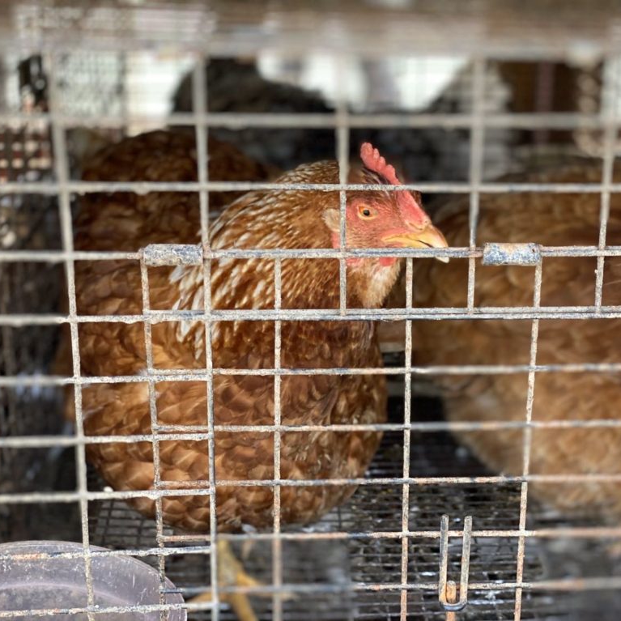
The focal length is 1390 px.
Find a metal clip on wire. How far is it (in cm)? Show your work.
Pixel: (464, 571)
Endpoints: (451, 620), (466, 516)
Size in pixels = sqrt((466 - 451)**2 + (620 - 516)**2) = 105 px
Real size ~ 4.6 cm
Depth = focal length * real size / size in pixels = 1390 * 4.6 / 105 = 60.9 cm
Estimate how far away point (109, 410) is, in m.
0.675
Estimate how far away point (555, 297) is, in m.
0.764
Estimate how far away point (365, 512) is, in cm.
76.0
